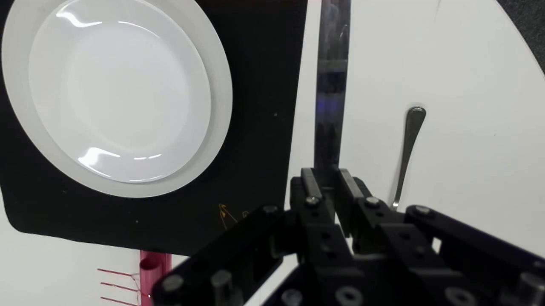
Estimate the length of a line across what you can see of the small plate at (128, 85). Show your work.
Physical span ≈ 18.8 cm
Edges: (31, 91), (209, 91)
Apparent span = 209 - 31 = 178 px
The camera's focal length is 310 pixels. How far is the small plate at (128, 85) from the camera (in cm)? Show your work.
Distance from the camera = focal length · physical span / apparent span = 310 · 18.8 / 178 = 32.7 cm
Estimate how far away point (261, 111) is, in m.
0.333
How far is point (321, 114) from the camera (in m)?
0.165
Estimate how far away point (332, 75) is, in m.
0.159
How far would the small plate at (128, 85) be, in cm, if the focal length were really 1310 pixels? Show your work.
Distance from the camera = focal length · physical span / apparent span = 1310 · 18.8 / 178 = 138.4 cm
